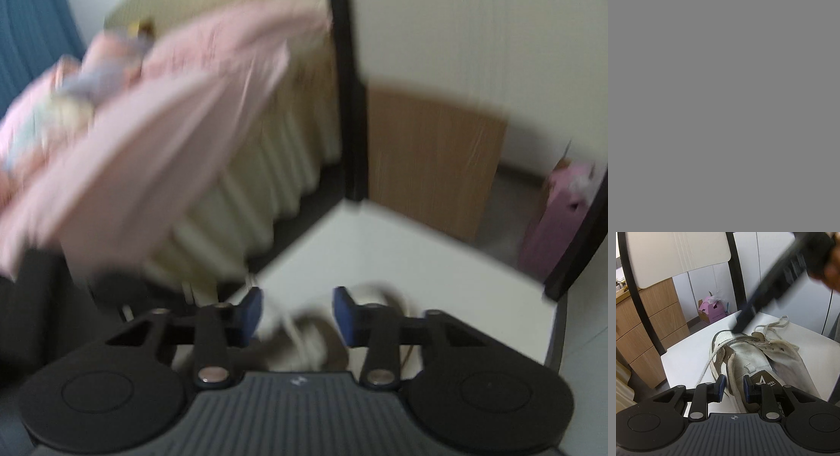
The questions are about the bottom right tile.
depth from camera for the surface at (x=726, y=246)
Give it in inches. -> 12.7 in
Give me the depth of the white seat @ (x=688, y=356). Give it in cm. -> 30.4 cm
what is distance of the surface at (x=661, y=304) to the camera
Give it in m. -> 0.550 m
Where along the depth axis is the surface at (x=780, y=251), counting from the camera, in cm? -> 40.7 cm
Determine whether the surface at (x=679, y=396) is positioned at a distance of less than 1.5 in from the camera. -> nope
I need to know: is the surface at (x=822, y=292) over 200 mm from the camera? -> yep
